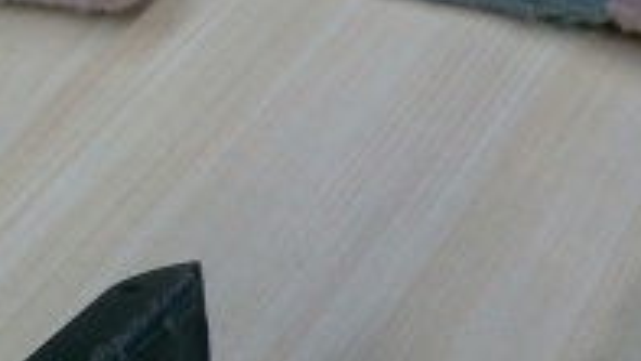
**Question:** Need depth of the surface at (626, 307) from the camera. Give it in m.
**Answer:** 0.127 m

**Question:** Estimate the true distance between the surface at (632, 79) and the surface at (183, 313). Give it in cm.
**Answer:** 11.9 cm

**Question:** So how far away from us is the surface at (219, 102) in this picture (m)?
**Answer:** 0.159 m

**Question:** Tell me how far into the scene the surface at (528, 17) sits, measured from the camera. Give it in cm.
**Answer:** 16.8 cm

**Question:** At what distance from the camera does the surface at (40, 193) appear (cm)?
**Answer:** 14.9 cm

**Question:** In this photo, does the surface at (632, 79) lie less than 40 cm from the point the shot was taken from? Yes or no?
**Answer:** yes

